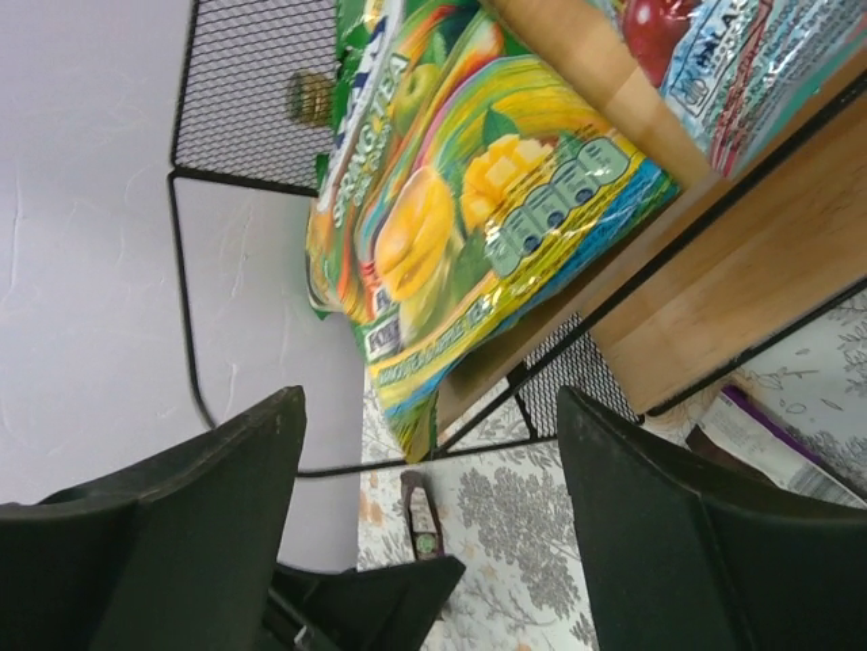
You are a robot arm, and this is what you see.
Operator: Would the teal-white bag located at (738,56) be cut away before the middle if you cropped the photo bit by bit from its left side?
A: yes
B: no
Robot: B
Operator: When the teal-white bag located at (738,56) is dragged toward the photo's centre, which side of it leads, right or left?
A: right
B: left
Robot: B
